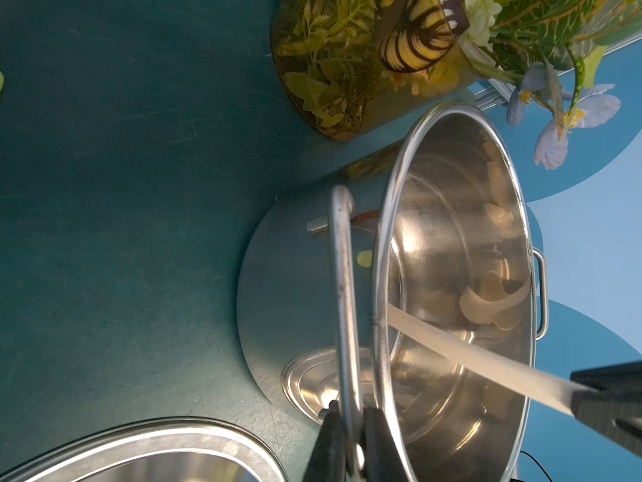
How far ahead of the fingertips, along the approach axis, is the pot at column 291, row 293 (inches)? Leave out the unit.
3.1

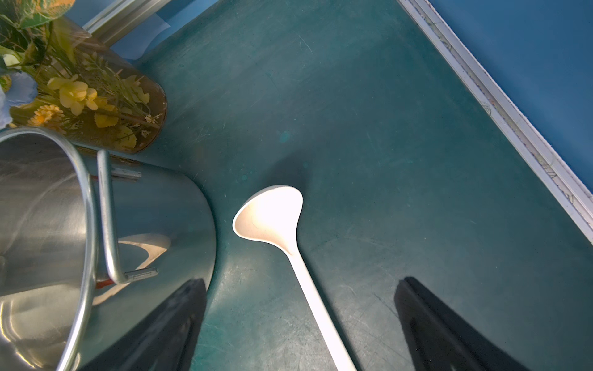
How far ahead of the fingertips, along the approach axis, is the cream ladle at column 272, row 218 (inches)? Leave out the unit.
6.1

